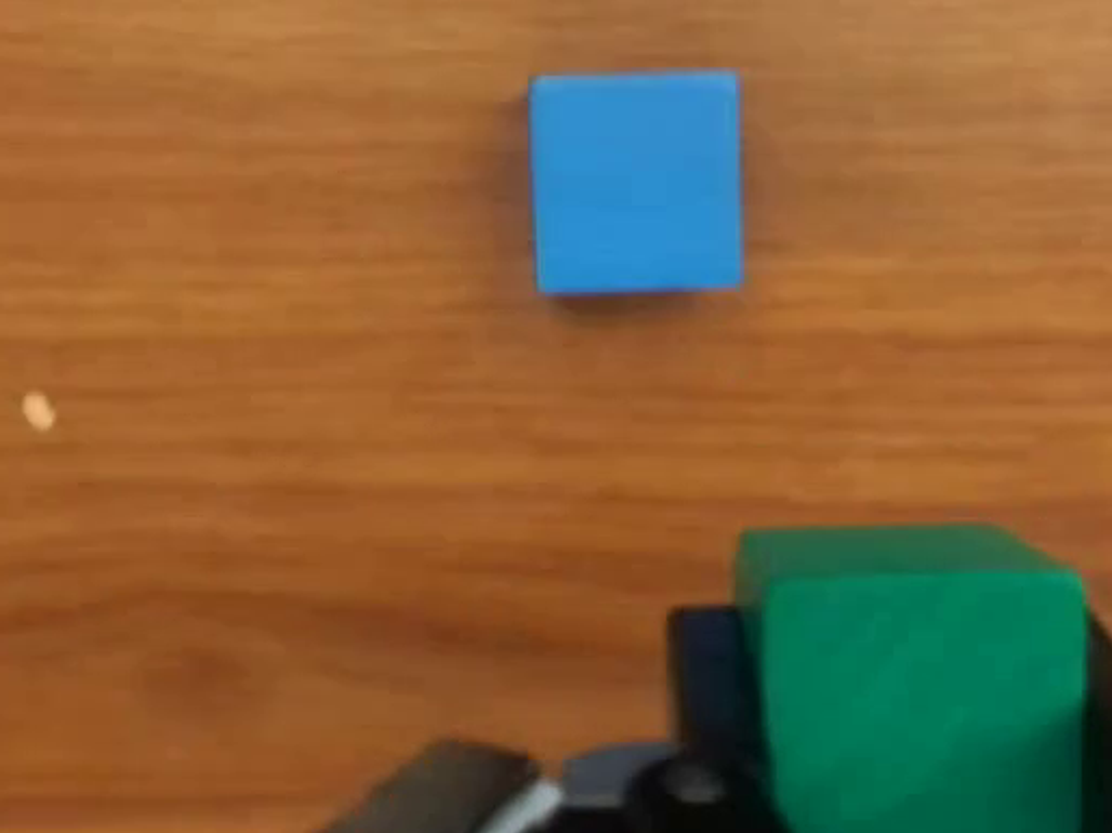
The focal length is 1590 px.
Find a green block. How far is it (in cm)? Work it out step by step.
Pixel: (916, 617)
Edge pixels: (764, 709), (1084, 696)
Size in the image = √((1084 - 764)² + (709 - 696)²) = 320 px
Real size ≈ 3.0 cm
Distance = focal length · real size / size in the image = 1590 · 3.0 / 320 = 14.9 cm
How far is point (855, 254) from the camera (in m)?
0.253
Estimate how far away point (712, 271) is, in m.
0.223
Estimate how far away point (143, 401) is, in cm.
25.5
